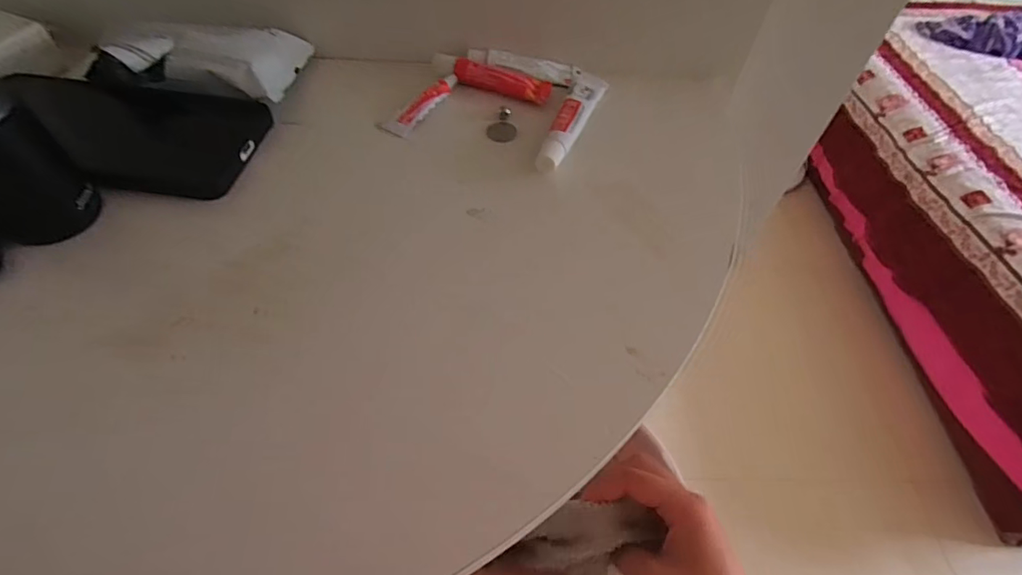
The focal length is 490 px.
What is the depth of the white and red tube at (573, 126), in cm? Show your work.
Edges: (594, 76), (538, 170)
Actual size ≈ 6.9 cm
Apparent size = sqrt((594 - 538)^2 + (170 - 76)^2) = 109 px
Depth = focal length * actual size / apparent size = 490 * 6.9 / 109 = 31.0 cm
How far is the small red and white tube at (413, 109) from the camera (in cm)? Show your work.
Edges: (389, 133), (457, 79)
Actual size ≈ 5.5 cm
Apparent size = sqrt((457 - 389)^2 + (133 - 79)^2) = 87 px
Depth = focal length * actual size / apparent size = 490 * 5.5 / 87 = 31.0 cm
